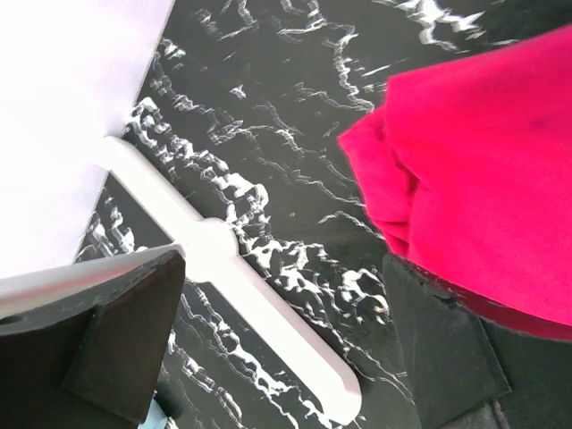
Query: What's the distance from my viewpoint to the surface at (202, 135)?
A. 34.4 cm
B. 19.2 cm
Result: A.
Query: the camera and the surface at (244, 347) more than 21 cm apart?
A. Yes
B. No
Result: A.
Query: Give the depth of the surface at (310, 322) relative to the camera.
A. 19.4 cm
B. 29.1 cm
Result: B.
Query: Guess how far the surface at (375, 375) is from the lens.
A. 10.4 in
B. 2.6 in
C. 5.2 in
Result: A.
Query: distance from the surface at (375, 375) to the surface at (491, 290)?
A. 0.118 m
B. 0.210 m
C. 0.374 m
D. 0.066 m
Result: A.
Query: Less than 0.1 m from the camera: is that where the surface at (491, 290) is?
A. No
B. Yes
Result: A.
